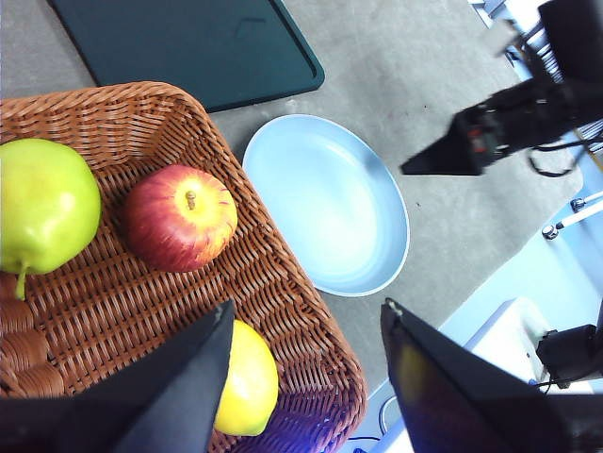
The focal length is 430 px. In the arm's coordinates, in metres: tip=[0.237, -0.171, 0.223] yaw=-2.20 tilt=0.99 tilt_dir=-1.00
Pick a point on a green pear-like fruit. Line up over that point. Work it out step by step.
Green pear-like fruit: at (49, 189)
Going straight down, the gripper lands at: (156, 407)
Error right in the image ≈ -0.094 m
Error up in the image ≈ 0.095 m
Image right, in the arm's axes = (cos(yaw), sin(yaw)) = (cos(-2.20), sin(-2.20)) = (-0.589, -0.808)
Image up, in the arm's axes = (-sin(yaw), cos(yaw)) = (0.808, -0.589)
Move = error right * image right + error up * image up = -0.094 * (-0.589, -0.808) + 0.095 * (0.808, -0.589) = (0.132, 0.020) m
Goal = tip + move = (0.237, -0.171) + (0.132, 0.020) = (0.369, -0.151) m
Distance to move = sqrt(0.132^2 + 0.020^2) = 0.134 m
Lined up already (within 0.02 m)? 0.134 >= 0.02, so no
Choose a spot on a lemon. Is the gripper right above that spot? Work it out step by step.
Lemon: at (250, 379)
Going straight down, the gripper lands at: (156, 407)
Error right in the image ≈ -0.020 m, after correcting for the viewing angle (in raw pixels, the point is right of the landing spot)
Error up in the image ≈ -0.022 m, after correcting for the viewing angle (in raw pixels, the point is above the landing spot)
Image right, in the arm's axes = (cos(yaw), sin(yaw)) = (cos(-2.20), sin(-2.20)) = (-0.589, -0.808)
Image up, in the arm's axes = (-sin(yaw), cos(yaw)) = (0.808, -0.589)
Move = error right * image right + error up * image up = -0.020 * (-0.589, -0.808) + (-0.022) * (0.808, -0.589) = (-0.006, 0.029) m
Goal = tip + move = (0.237, -0.171) + (-0.006, 0.029) = (0.231, -0.142) m
Distance to move = sqrt((-0.006)^2 + 0.029^2) = 0.030 m
Lined up (within 0.02 m)? 0.030 >= 0.02, so no
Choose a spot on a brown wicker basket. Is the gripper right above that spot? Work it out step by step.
Brown wicker basket: at (92, 315)
Going straight down, the gripper lands at: (156, 407)
Error right in the image ≈ -0.054 m
Error up in the image ≈ 0.052 m
Image right, in the arm's axes = (cos(yaw), sin(yaw)) = (cos(-2.20), sin(-2.20)) = (-0.589, -0.808)
Image up, in the arm's axes = (-sin(yaw), cos(yaw)) = (0.808, -0.589)
Move = error right * image right + error up * image up = -0.054 * (-0.589, -0.808) + 0.052 * (0.808, -0.589) = (0.074, 0.013) m
Goal = tip + move = (0.237, -0.171) + (0.074, 0.013) = (0.311, -0.158) m
Distance to move = sqrt(0.074^2 + 0.013^2) = 0.075 m
Lined up (within 0.02 m)? 0.075 >= 0.02, so no
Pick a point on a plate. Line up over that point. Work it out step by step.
Plate: at (332, 197)
Going straight down, the gripper lands at: (156, 407)
Error right in the image ≈ 0.147 m
Error up in the image ≈ 0.223 m
Image right, in the arm's axes = (cos(yaw), sin(yaw)) = (cos(-2.20), sin(-2.20)) = (-0.589, -0.808)
Image up, in the arm's axes = (-sin(yaw), cos(yaw)) = (0.808, -0.589)
Move = error right * image right + error up * image up = 0.147 * (-0.589, -0.808) + 0.223 * (0.808, -0.589) = (0.094, -0.250) m
Goal = tip + move = (0.237, -0.171) + (0.094, -0.250) = (0.331, -0.421) m
Distance to move = sqrt(0.094^2 + (-0.250)^2) = 0.267 m
Lined up already (within 0.02 m)? 0.267 >= 0.02, so no
